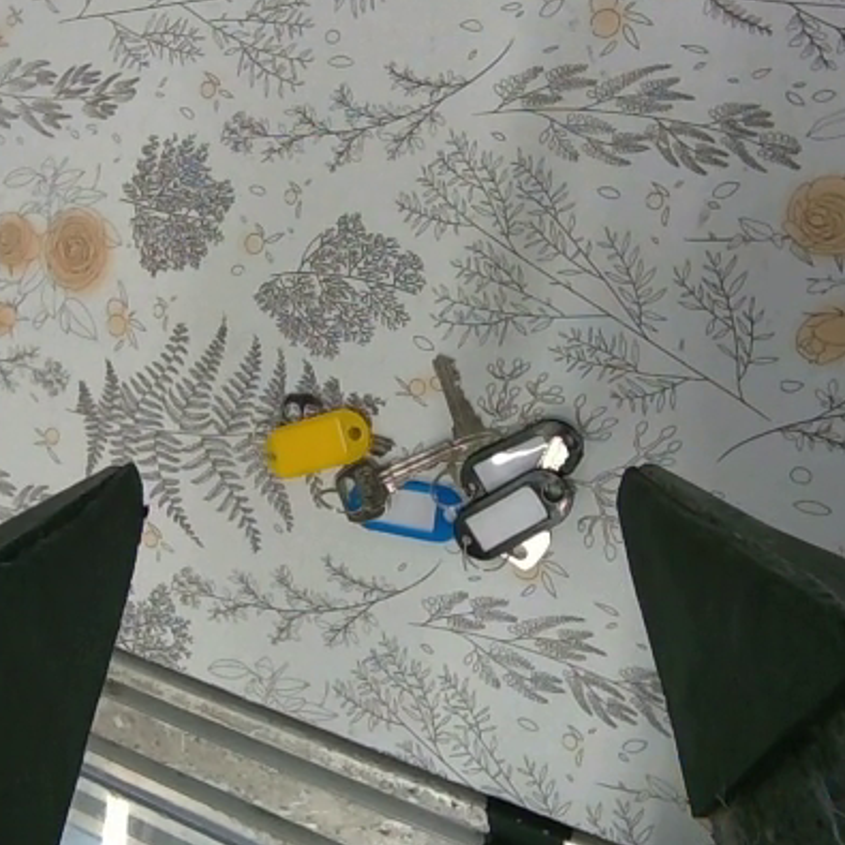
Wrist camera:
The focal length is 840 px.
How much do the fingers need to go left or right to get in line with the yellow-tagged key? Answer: 2.2 cm left
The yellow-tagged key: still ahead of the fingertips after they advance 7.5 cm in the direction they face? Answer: yes
